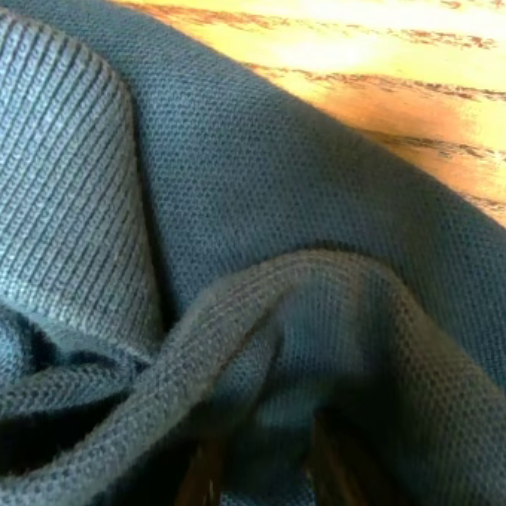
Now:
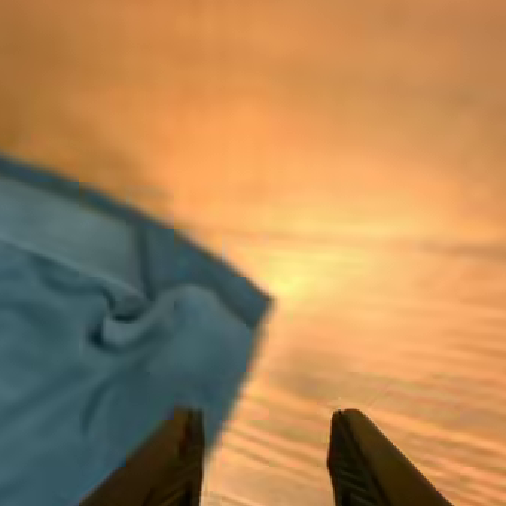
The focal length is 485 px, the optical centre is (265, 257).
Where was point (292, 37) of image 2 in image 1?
out of view
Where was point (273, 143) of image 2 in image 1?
out of view
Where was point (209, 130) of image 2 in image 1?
out of view
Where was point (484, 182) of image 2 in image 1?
out of view
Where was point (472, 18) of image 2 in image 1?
out of view
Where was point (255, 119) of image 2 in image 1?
out of view
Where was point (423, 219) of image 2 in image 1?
out of view
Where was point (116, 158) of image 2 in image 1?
out of view
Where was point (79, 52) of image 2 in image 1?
out of view
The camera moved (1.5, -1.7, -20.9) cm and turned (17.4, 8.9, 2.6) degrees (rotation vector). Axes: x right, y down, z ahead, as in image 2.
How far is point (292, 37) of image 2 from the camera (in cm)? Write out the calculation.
Match in image 1: out of view, so can't triangulate
Estimated depth ≈ 33.1 cm
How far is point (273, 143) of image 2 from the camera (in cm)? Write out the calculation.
Match in image 1: out of view, so can't triangulate
Estimated depth ≈ 32.0 cm
